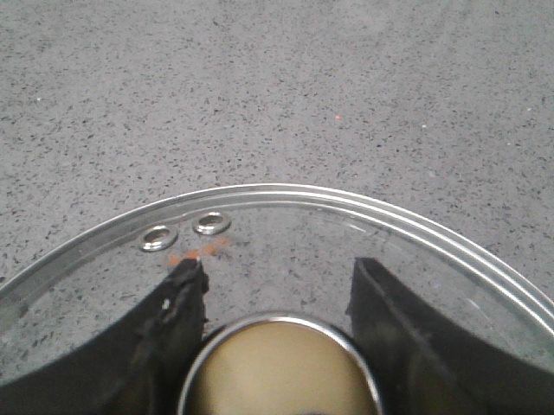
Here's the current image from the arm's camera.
From the camera's point of view, which is nearer: the surface at (313, 226) or the surface at (124, 324)?
That would be the surface at (124, 324).
The surface at (415, 124) — depth? Give it in cm.
Its depth is about 27.1 centimetres.
Depth of the surface at (215, 359) from the viewer? Give it in cm.
About 8.8 centimetres from the camera.
Which is nearest the camera out of the surface at (49, 323) and the surface at (58, 48)?
That would be the surface at (49, 323).
Depth to the surface at (397, 183), please. Give it in cm.
The surface at (397, 183) sits about 23.4 centimetres away.
